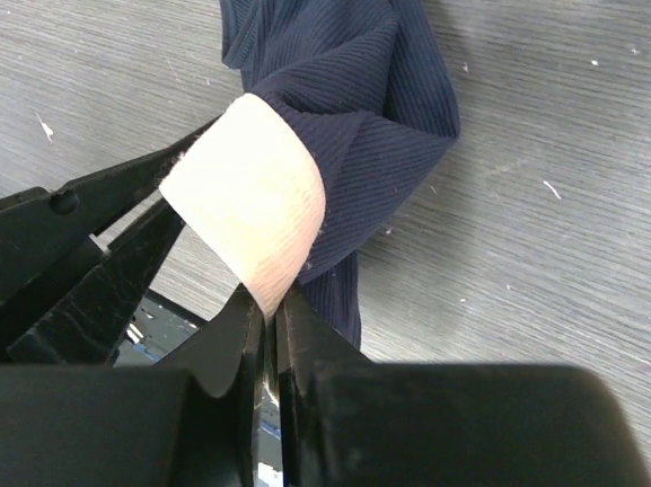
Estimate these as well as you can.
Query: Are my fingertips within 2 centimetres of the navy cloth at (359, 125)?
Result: No
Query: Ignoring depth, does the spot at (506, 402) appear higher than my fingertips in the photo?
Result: No
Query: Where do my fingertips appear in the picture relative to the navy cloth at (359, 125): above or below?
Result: Below
